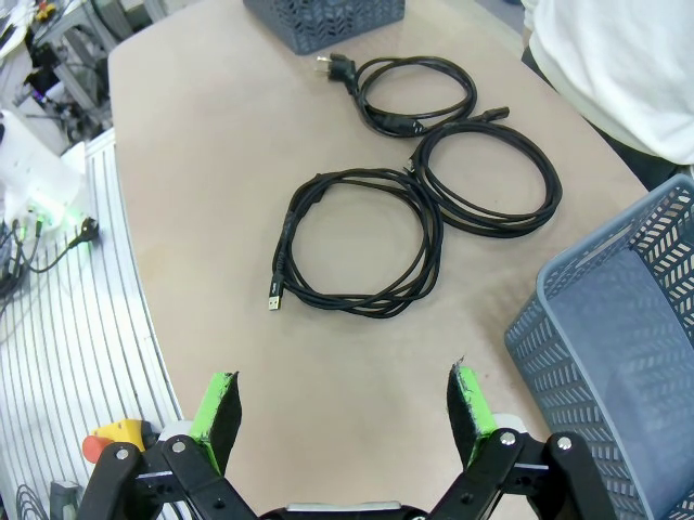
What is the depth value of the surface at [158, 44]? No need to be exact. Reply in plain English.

Somewhere near 62 cm.

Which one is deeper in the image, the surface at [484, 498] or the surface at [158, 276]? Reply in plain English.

The surface at [158, 276], I'd say.

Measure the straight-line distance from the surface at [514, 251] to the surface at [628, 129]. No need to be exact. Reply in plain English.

Around 24 cm, point to point.

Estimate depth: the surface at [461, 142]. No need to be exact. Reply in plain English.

44 cm.

